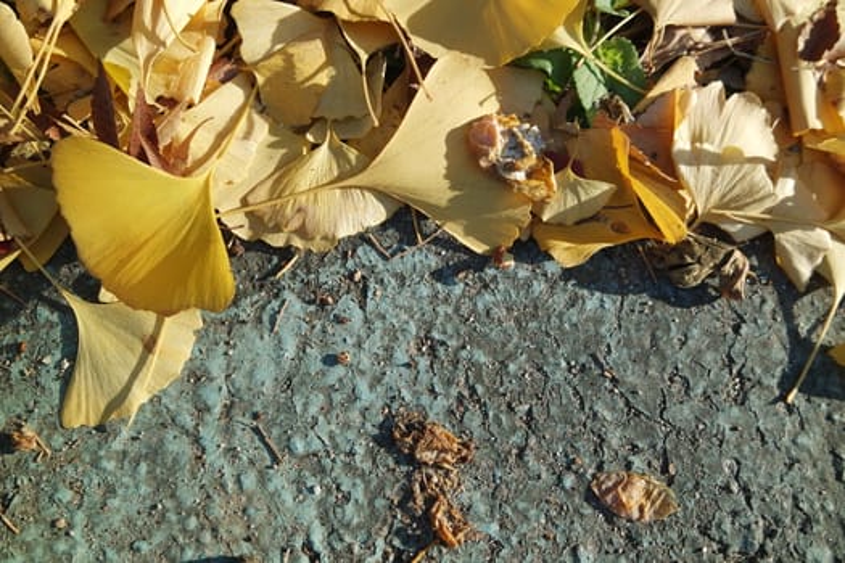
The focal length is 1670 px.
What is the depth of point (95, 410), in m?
0.535
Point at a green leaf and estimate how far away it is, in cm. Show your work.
Pixel: (622, 66)
Opposite edges: (612, 37), (636, 103)
Apparent size = sqrt((636 - 612)^2 + (103 - 37)^2) = 70 px
Actual size: about 2.4 cm
Distance from the camera = focal length * actual size / apparent size = 1670 * 2.4 / 70 = 57.3 cm
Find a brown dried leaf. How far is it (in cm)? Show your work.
Pixel: (103, 110)
Opposite edges: (98, 63), (108, 143)
Apparent size = sqrt((108 - 98)^2 + (143 - 63)^2) = 81 px
Actual size: about 2.6 cm
Distance from the camera = focal length * actual size / apparent size = 1670 * 2.6 / 81 = 53.6 cm
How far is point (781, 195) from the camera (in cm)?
56.4
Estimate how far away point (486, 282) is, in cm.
56.6
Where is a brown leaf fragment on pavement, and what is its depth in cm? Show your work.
Pixel: (435, 476)
Opposite edges: (417, 412), (453, 546)
Apparent size = sqrt((453 - 417)^2 + (546 - 412)^2) = 139 px
Actual size: about 4.5 cm
Distance from the camera = focal length * actual size / apparent size = 1670 * 4.5 / 139 = 54.1 cm
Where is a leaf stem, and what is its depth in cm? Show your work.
Pixel: (813, 353)
Opposite edges: (787, 402), (840, 296)
Apparent size = sqrt((840 - 787)^2 + (402 - 296)^2) = 119 px
Actual size: about 4.0 cm
Distance from the camera = focal length * actual size / apparent size = 1670 * 4.0 / 119 = 56.1 cm
